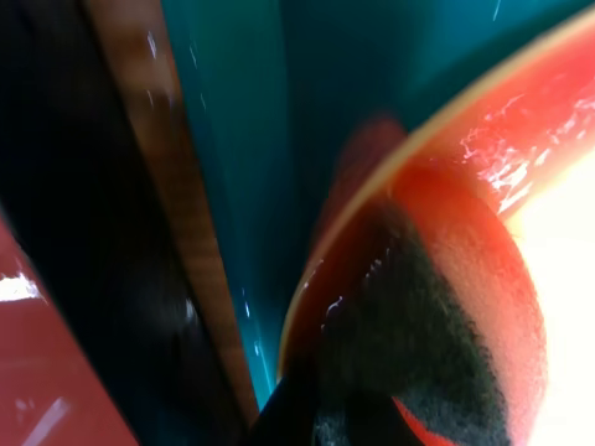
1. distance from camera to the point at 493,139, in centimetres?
about 9.1 centimetres
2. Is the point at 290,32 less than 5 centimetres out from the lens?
no
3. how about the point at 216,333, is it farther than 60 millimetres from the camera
yes
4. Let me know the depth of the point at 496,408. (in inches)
about 3.3 inches
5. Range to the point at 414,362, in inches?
about 3.2 inches
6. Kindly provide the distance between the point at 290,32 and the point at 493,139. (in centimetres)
about 5.2 centimetres
